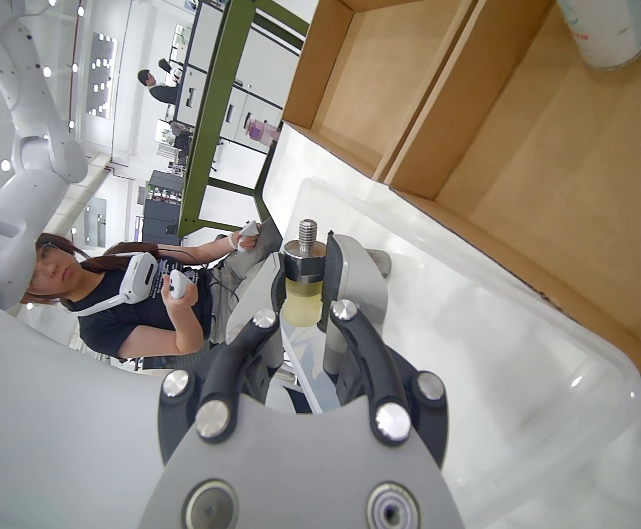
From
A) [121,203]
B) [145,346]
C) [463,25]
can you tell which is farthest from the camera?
[121,203]

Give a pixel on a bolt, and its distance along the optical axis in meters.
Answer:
(303, 296), 0.131 meters

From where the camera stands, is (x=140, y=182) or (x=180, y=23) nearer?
(x=180, y=23)

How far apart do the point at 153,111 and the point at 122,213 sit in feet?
7.86

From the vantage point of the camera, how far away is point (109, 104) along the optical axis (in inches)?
196.04

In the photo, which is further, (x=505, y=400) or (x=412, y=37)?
(x=412, y=37)

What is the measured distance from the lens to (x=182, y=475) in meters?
0.05

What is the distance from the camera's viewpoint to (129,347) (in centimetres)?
70.2

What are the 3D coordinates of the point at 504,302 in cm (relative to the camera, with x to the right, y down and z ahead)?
(15.6, 3.8, 18.4)

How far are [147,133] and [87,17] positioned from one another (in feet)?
7.45

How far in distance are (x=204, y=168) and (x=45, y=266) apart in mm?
544

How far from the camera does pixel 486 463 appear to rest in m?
0.18

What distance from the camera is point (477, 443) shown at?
0.19 metres

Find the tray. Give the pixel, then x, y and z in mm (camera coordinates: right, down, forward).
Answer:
(474, 310), at (144, 48, 203)

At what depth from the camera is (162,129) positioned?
521.7cm

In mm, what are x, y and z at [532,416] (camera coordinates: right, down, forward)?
(164, 118, 159)

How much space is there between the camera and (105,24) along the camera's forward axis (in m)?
4.15

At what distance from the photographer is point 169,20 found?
14.240 ft

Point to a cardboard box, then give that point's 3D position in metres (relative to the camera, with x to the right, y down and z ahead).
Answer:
(381, 90), at (0.097, -0.226, 0.317)

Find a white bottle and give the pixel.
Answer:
(601, 35)

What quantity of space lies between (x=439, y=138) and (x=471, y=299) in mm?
147
